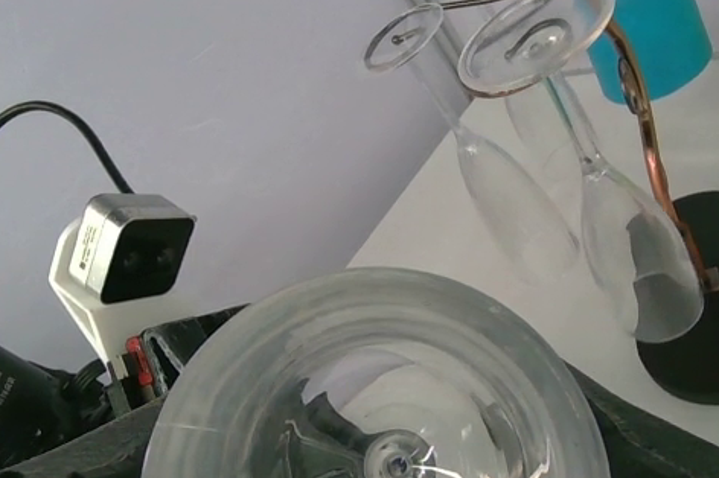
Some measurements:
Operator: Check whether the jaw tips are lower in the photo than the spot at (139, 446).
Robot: no
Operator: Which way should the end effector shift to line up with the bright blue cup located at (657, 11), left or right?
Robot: right
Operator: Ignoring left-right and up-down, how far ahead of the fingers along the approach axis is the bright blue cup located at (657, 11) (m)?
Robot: 0.329m
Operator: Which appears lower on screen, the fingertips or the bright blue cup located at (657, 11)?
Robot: the fingertips
